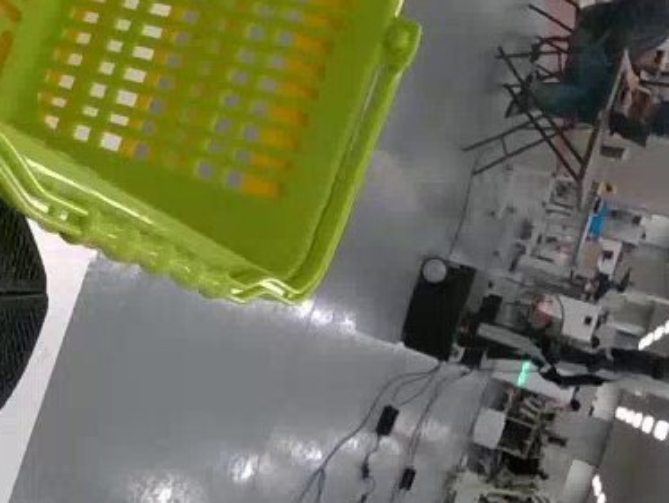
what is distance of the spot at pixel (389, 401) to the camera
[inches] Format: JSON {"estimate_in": 182.8}
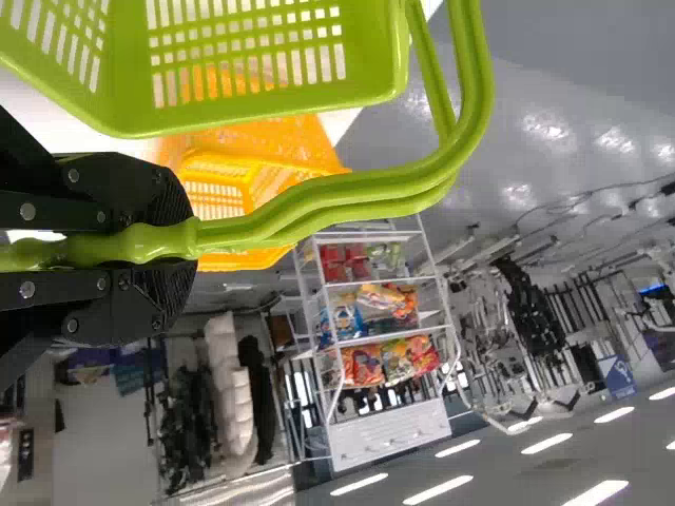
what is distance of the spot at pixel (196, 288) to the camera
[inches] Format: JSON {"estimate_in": 137.8}
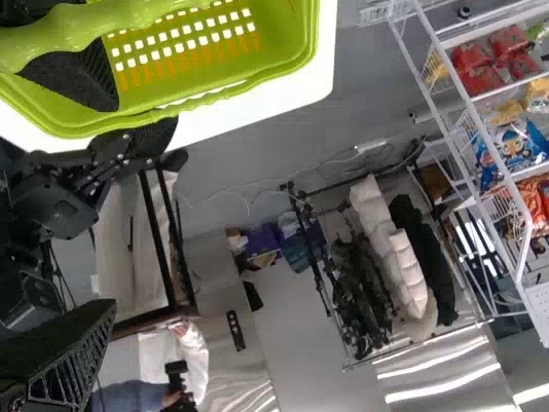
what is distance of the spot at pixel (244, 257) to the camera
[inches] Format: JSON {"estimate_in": 175.5}
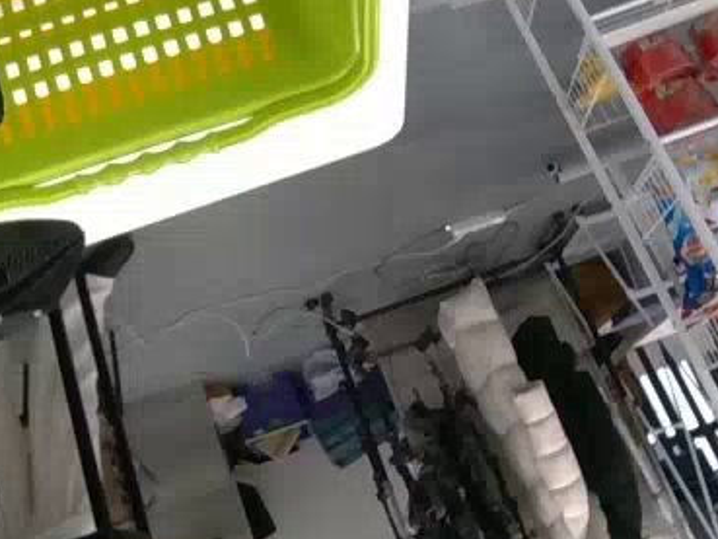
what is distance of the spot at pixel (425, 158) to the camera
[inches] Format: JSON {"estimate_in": 105.1}
